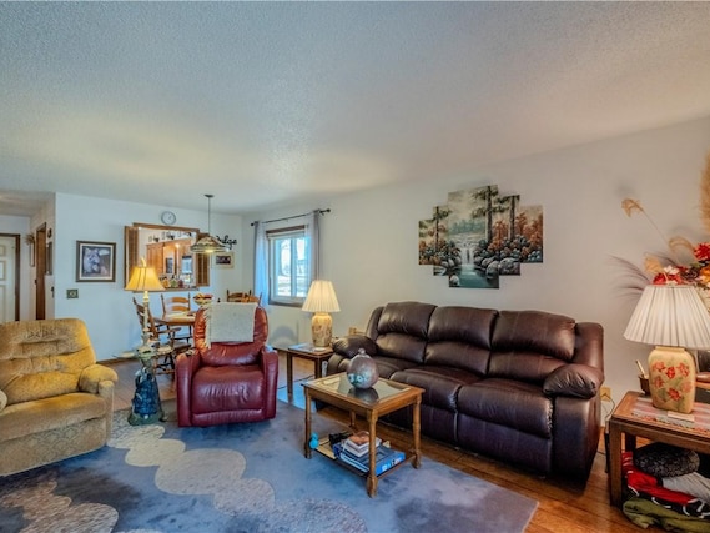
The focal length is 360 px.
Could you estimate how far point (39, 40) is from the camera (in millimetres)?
1655

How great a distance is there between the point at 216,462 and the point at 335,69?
2.62 meters

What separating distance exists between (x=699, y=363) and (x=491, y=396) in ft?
4.86

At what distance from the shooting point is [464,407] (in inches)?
105

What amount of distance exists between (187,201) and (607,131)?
5235 millimetres

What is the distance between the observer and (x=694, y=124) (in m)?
2.80

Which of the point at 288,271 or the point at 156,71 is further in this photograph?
the point at 288,271

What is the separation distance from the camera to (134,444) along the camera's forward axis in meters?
2.70

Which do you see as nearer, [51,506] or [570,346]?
[51,506]

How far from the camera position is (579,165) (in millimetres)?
3275

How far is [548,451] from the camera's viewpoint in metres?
2.36

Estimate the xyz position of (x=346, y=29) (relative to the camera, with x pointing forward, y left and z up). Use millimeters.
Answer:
(1650, 43, 1078)

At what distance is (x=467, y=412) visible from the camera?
2.65m

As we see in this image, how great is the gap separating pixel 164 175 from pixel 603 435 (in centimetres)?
489

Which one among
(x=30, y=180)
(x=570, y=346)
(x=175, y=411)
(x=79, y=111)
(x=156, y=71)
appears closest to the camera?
(x=156, y=71)

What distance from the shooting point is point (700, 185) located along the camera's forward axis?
2.75 metres

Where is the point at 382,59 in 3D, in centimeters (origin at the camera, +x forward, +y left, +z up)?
(190, -14, 108)

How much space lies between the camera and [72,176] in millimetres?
3962

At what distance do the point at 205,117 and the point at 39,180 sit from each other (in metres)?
3.06

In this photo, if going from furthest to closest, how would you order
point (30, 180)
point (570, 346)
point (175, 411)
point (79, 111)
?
point (30, 180) → point (175, 411) → point (570, 346) → point (79, 111)

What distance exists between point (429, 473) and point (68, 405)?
2524 mm

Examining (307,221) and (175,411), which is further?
(307,221)

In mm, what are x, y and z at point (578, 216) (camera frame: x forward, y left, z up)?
(3278, -1947, 437)
